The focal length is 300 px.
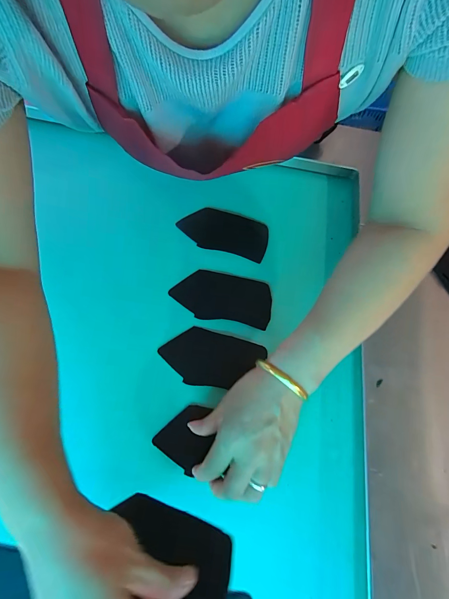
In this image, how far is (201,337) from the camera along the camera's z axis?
377mm

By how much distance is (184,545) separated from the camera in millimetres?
253

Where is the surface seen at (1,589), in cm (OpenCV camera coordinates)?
(-20.5, 26.6, 27.4)

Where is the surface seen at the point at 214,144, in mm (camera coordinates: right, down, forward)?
(-9, -145, 278)

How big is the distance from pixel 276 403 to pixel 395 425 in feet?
0.535

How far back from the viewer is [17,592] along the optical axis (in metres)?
0.274

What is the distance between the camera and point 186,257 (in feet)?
1.384

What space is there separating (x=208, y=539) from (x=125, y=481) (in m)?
0.103

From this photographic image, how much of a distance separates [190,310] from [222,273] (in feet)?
0.240

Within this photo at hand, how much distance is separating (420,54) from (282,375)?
258 millimetres

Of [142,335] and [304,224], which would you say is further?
[304,224]

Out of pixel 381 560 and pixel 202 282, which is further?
pixel 202 282

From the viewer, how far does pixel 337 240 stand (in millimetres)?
449

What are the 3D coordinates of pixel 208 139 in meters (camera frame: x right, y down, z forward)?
(-0.014, -0.146, 0.272)

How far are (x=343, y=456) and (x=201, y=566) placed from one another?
0.613ft

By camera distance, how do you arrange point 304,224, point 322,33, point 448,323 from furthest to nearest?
point 304,224 → point 448,323 → point 322,33

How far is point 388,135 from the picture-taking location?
0.260m

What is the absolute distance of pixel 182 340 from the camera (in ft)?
1.232

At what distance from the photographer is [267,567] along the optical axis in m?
0.302

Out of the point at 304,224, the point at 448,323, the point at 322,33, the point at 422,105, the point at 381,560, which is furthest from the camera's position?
the point at 304,224

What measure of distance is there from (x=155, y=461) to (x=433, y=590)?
0.295 m

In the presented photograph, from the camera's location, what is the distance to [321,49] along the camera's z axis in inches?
7.40

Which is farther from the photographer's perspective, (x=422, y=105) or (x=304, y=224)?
(x=304, y=224)
